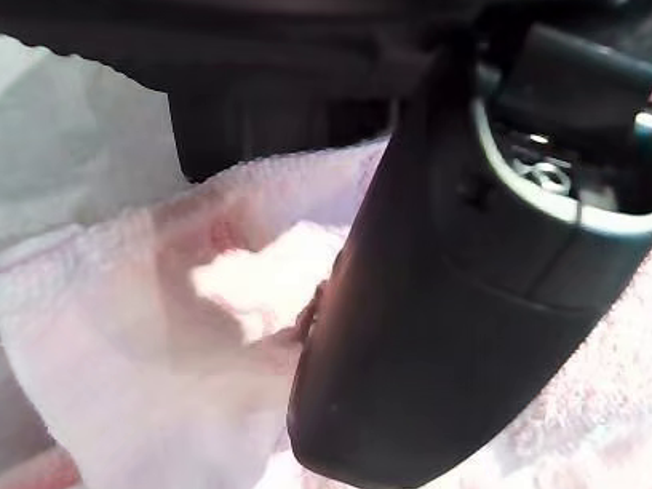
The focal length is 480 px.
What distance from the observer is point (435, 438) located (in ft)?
0.250

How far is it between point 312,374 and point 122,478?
0.245ft

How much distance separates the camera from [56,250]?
12.0 centimetres

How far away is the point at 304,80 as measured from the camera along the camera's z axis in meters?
0.067

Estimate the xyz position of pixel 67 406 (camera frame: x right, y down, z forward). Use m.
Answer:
(-0.061, 0.038, 0.121)

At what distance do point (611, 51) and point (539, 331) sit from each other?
0.034 meters

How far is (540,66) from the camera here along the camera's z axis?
50 millimetres

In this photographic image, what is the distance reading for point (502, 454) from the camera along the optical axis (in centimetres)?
14.2

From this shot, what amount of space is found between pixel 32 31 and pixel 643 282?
154 mm

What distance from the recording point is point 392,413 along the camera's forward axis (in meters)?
0.074

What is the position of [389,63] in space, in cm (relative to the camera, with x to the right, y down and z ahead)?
(0.8, -2.4, 6.0)

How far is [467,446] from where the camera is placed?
0.254 ft

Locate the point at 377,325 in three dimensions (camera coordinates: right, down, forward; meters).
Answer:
(0.007, 0.011, 0.069)

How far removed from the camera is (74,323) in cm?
12.1

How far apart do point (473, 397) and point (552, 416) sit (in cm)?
8.8

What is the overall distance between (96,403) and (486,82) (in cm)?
11.4

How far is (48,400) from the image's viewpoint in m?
0.121

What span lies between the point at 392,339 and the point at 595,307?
0.026 metres
